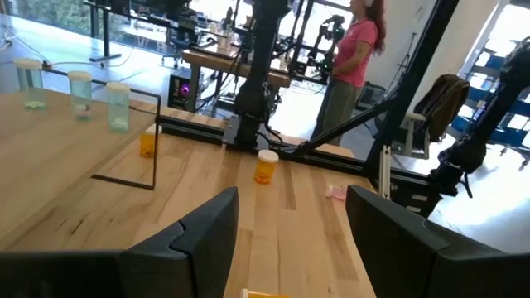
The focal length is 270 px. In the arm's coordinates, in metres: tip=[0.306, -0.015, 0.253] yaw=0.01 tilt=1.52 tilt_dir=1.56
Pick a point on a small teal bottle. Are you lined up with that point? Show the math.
Small teal bottle: at (118, 90)
Where the gripper would land if lowered vertically: below the image
Offset right in the image ~ -0.190 m
Offset up in the image ~ 0.242 m
Image right, in the arm's axes = (cos(yaw), sin(yaw)) = (cos(0.01), sin(0.01)) = (1.000, 0.010)
Image up, in the arm's axes = (-sin(yaw), cos(yaw)) = (-0.010, 1.000)
Move = offset right * image right + offset up * image up = -0.190 * (1.000, 0.010) + 0.242 * (-0.010, 1.000) = (-0.192, 0.240) m
Target = tip + move = (0.306, -0.015) + (-0.192, 0.240) = (0.114, 0.225) m
Length of the move = sqrt((-0.192)**2 + 0.240**2) = 0.307 m
Lined up (within 0.02 m)? 0.307 >= 0.02, so no
